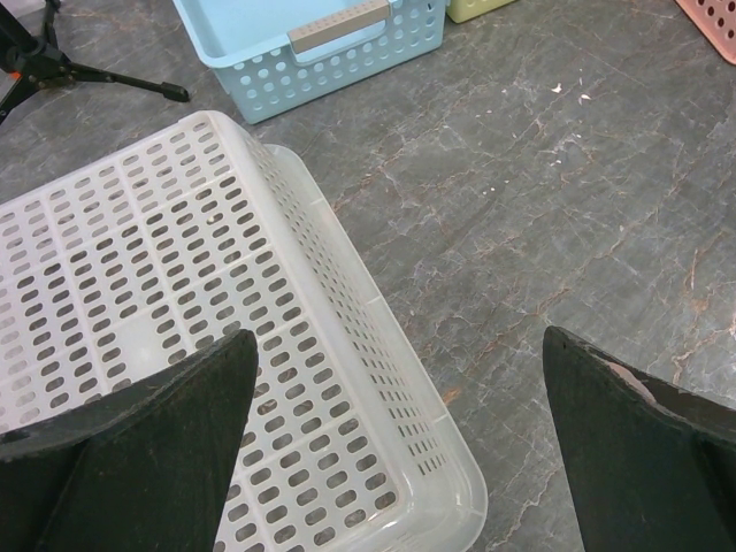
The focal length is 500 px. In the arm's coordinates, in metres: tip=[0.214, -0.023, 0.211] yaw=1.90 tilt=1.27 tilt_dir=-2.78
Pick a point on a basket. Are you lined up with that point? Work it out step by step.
Basket: pixel (181, 246)
Spot straight below the gripper: (424, 414)
Gap right in the image ≈ -0.133 m
Gap up in the image ≈ 0.084 m
Image right, in the arm's axes = (cos(yaw), sin(yaw)) = (cos(1.90), sin(1.90)) = (-0.323, 0.946)
Image up, in the arm's axes = (-sin(yaw), cos(yaw)) = (-0.946, -0.323)
Move = gap right × image right + gap up × image up = -0.133 × (-0.323, 0.946) + 0.084 × (-0.946, -0.323) = (-0.037, -0.153) m
Target = tip + move = (0.214, -0.023) + (-0.037, -0.153) = (0.177, -0.176) m
Length of the move = √((-0.037)² + (-0.153)²) = 0.157 m
Lined up (within 0.02 m)? 0.157 ≥ 0.02, so no
